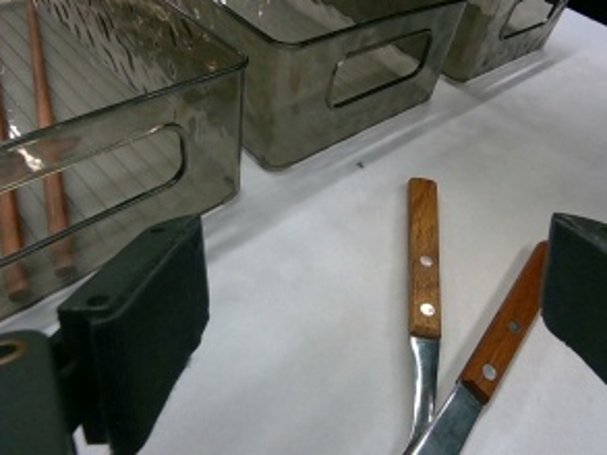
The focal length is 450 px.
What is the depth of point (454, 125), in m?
0.31
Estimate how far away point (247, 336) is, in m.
0.18
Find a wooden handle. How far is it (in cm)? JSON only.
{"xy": [421, 187], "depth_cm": 24.6}
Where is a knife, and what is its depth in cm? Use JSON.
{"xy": [460, 410], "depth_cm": 16.8}
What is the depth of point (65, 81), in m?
0.27
